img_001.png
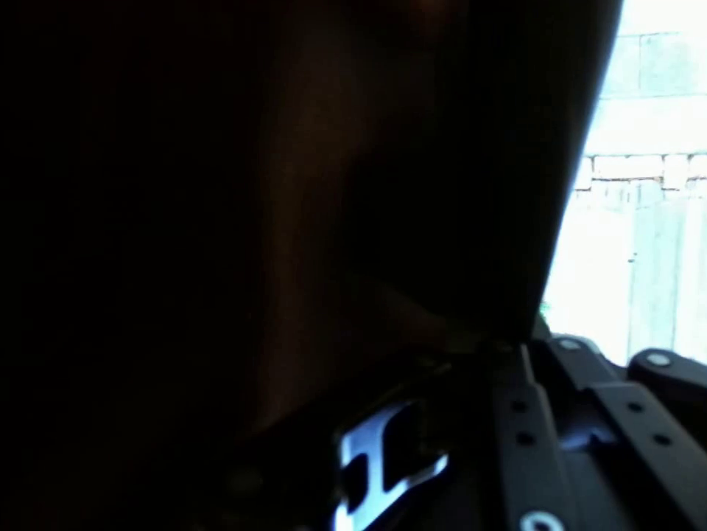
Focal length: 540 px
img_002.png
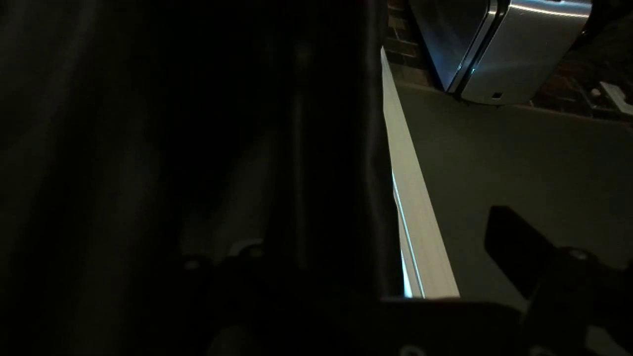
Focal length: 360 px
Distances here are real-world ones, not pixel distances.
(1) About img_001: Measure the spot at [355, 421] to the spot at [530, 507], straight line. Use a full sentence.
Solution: The estimated distance from the spot at [530, 507] to the spot at [355, 421] is 3.8 centimeters.
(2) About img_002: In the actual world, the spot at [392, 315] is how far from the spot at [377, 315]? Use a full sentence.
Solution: The segment joining the spot at [392, 315] and the spot at [377, 315] has a length of 0.5 centimeters.
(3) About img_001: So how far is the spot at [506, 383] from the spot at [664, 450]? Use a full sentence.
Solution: Going straight from the spot at [506, 383] to the spot at [664, 450] covers 3.0 centimeters.
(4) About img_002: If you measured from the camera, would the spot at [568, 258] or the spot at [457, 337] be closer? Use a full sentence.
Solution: Looking at the spot at [568, 258] and the spot at [457, 337], what sits nearer the lens is the spot at [457, 337].
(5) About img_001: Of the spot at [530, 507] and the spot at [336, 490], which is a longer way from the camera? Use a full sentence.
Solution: Comparing the spot at [336, 490] and the spot at [530, 507], the more distant object is the spot at [336, 490].
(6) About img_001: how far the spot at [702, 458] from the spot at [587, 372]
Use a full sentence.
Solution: The spot at [587, 372] lies at a distance from the spot at [702, 458] of about 3.5 centimeters.
